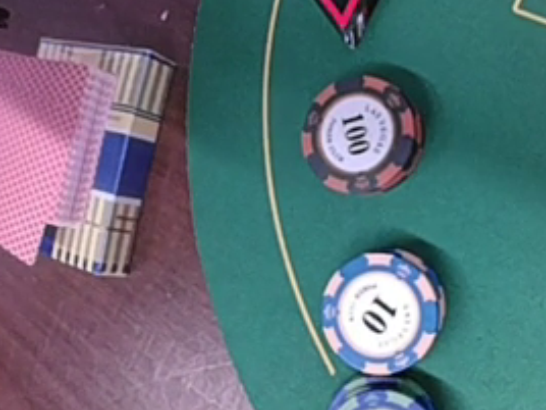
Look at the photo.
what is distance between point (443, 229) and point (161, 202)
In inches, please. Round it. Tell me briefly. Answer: That's roughly 5 inches.
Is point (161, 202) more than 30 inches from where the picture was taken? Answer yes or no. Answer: no
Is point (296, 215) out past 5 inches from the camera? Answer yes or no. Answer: yes
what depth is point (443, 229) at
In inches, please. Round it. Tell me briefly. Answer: Approximately 9 inches.
